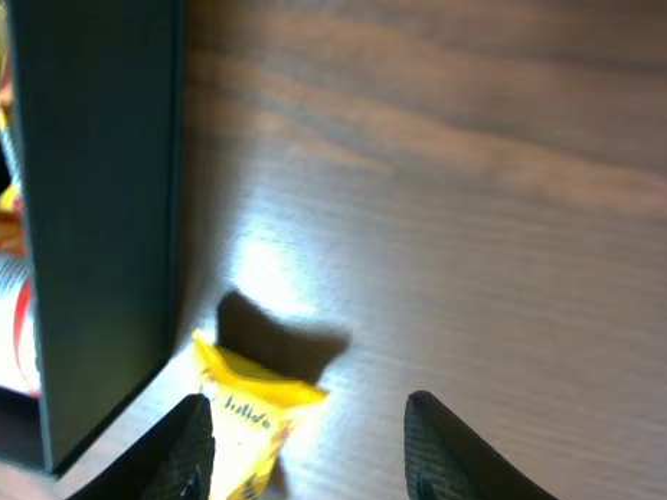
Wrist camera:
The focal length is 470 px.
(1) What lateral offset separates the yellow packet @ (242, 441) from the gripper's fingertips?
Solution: Left 2.6 centimeters
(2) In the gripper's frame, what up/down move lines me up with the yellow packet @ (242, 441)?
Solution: Down 8.2 centimeters
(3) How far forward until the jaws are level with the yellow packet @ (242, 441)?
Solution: About 7.5 centimeters
